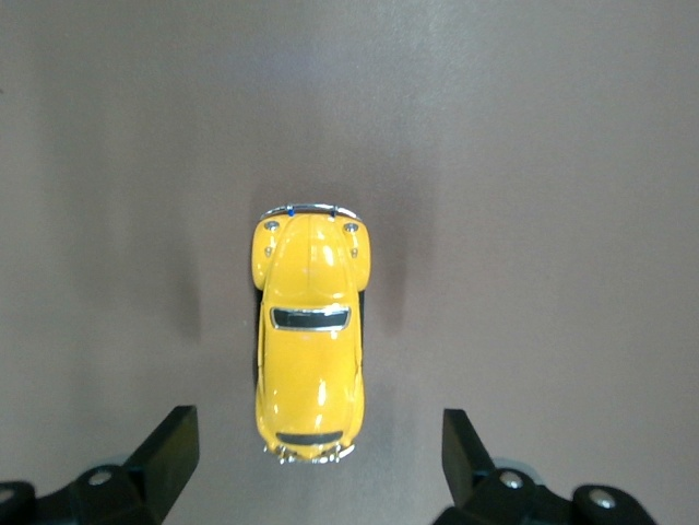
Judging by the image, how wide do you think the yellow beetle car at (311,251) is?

Around 3.9 cm, I'd say.

